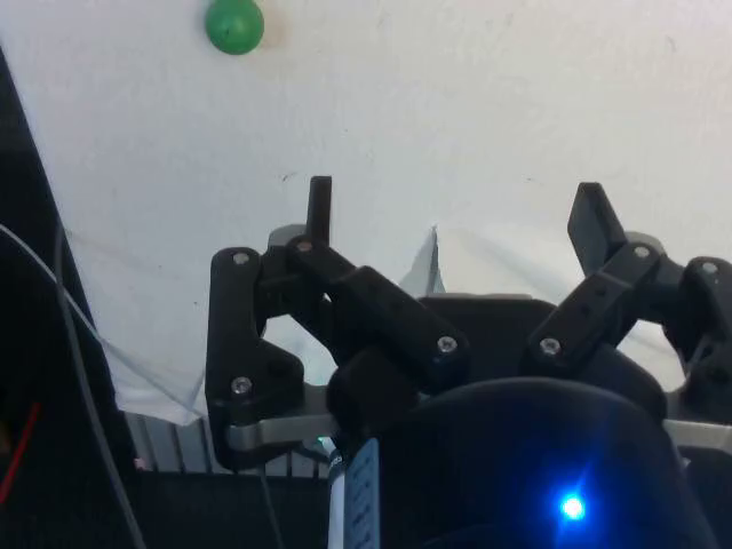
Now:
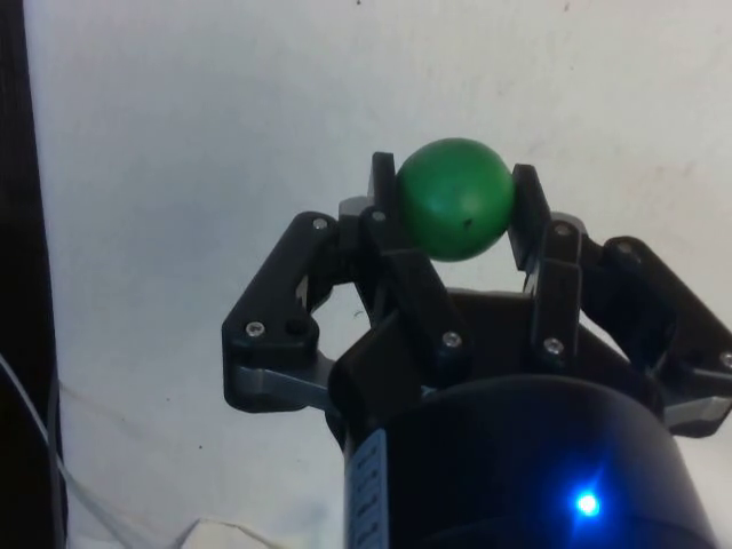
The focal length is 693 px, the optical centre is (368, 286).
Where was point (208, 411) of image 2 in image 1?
[193, 273]
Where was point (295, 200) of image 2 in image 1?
[210, 91]
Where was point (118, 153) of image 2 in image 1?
[68, 74]
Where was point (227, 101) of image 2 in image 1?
[136, 20]
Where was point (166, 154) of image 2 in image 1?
[103, 70]
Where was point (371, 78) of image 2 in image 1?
out of view
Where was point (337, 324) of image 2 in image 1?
[271, 188]
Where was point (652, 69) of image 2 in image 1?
out of view
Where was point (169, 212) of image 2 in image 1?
[118, 115]
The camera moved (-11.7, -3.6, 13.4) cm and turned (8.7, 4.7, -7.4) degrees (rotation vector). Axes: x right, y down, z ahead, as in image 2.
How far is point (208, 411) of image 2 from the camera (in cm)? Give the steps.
In image 1: (193, 273)
Lens distortion: small
Corrected for the turn = (193, 273) rotated by (-8.7, -4.7, 7.4) degrees = (126, 352)
Parallax in x = 126 - 208 = -82 px
Pixels from centre = 126 - 368 = -242 px
Depth = (focal length * move right - pixels from centre * move ahead) / parallax = (693 * (-11.7) - (-242) * 13.4) / (-82) = (-8108.1 - (-3242.8)) / (-82) = -4865.3 / (-82) = 59.3 cm
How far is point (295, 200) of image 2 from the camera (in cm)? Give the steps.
In image 1: (210, 91)
Lens distortion: small
Corrected for the turn = (210, 91) rotated by (-8.7, -4.7, 7.4) degrees = (175, 176)
Parallax in x = 175 - 295 = -120 px
Pixels from centre = 175 - 368 = -193 px
Depth = (focal length * move right - pixels from centre * move ahead) / parallax = (693 * (-11.7) - (-193) * 13.4) / (-120) = (-8108.1 - (-2586.2)) / (-120) = -5521.9 / (-120) = 46.0 cm
